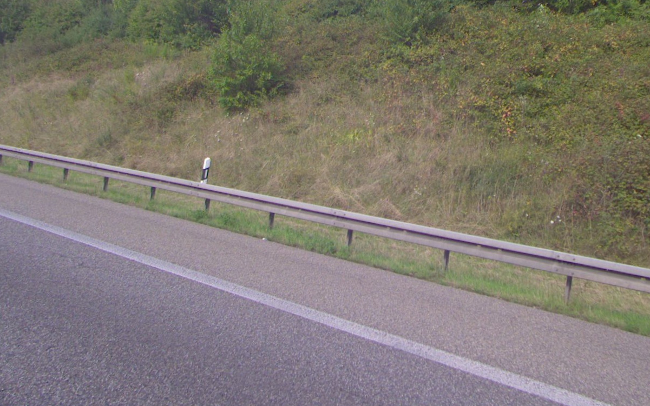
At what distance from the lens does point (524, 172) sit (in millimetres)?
13275

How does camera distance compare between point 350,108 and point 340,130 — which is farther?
point 350,108

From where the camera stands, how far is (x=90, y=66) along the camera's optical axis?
3414 centimetres

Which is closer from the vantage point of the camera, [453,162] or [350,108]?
[453,162]

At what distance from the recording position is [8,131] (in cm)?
2533

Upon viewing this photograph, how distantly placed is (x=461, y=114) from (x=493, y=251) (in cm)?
951

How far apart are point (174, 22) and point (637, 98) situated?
29.1 m

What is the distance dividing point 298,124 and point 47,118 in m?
14.3

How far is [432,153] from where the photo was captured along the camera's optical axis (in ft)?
50.8

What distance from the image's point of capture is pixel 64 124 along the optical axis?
25.8 metres

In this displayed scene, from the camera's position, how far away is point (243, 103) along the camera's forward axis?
73.6 feet

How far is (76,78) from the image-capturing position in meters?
32.8

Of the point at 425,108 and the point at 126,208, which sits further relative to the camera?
the point at 425,108

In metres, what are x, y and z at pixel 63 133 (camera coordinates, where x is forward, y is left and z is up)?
(24.76, 11.41, 2.98)

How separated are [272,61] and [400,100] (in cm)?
583

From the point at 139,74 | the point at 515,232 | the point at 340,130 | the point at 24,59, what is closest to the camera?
the point at 515,232

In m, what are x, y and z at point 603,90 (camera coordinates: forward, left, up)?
(15.17, -8.37, 3.25)

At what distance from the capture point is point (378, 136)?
1726 centimetres

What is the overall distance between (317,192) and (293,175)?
1.14 metres

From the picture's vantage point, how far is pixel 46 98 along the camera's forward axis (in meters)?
30.0

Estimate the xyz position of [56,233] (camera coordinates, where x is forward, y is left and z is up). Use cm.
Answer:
(824, 386, -41)

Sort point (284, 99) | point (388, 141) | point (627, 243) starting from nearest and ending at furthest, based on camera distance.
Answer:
1. point (627, 243)
2. point (388, 141)
3. point (284, 99)

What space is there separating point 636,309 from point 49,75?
35.4 meters
